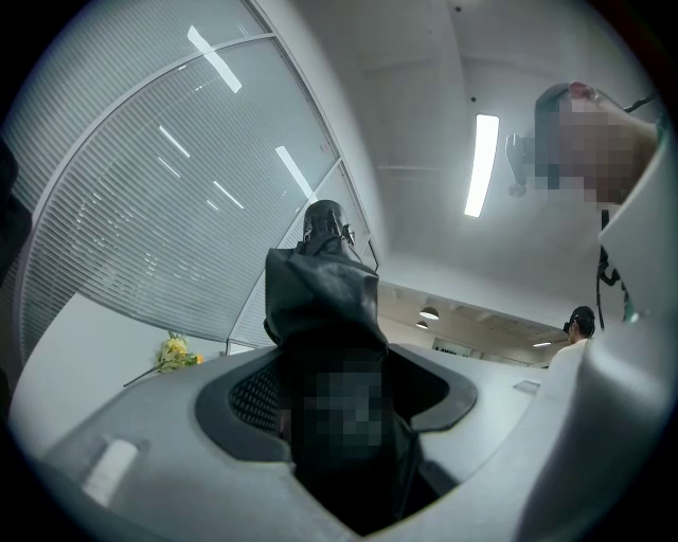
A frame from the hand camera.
Of the spot at pixel (x=254, y=220) and the spot at pixel (x=387, y=321), the one with the larger depth is the spot at pixel (x=387, y=321).
The camera sees the spot at pixel (x=438, y=199) at a depth of 2.1 meters.
The spot at pixel (x=469, y=290) sits 2.1 meters from the camera.
The distance between the lens and the spot at pixel (x=487, y=258) is 2.1 meters.
The depth of the spot at pixel (x=478, y=296) is 2.0 meters.
The Euclidean distance from the spot at pixel (x=478, y=296) to the spot at pixel (x=487, y=258) measures 0.7 meters.
The segment joining the spot at pixel (x=469, y=290) and the spot at pixel (x=438, y=199) has a length of 1.5 meters.
